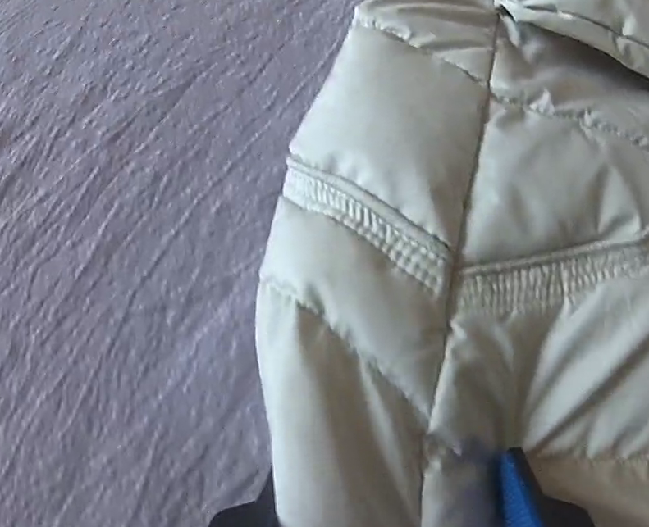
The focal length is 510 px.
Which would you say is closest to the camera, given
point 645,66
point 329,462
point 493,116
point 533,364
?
point 329,462

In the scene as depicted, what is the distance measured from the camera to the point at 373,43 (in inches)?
6.18

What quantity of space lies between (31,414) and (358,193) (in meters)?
0.109

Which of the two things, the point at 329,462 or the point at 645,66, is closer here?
the point at 329,462

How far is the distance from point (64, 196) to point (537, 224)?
140mm

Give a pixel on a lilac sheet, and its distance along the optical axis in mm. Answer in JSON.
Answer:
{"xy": [37, 135], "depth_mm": 150}

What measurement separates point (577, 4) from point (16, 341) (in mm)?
224

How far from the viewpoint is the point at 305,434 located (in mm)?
102

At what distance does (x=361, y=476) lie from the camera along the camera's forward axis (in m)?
0.098

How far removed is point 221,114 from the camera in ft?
0.555

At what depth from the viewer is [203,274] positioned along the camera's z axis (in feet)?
0.484

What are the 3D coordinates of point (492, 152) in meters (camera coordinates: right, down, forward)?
(0.046, -0.032, 0.134)

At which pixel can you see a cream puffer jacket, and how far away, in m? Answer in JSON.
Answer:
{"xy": [569, 219], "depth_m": 0.125}

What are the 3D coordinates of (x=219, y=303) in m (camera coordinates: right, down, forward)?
(-0.031, 0.011, 0.145)

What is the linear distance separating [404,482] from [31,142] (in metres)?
0.156

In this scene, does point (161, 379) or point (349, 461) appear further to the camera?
point (161, 379)

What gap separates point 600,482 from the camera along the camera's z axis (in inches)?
4.49

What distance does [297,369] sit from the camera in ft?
0.359

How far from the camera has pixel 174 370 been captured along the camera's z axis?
0.135 metres
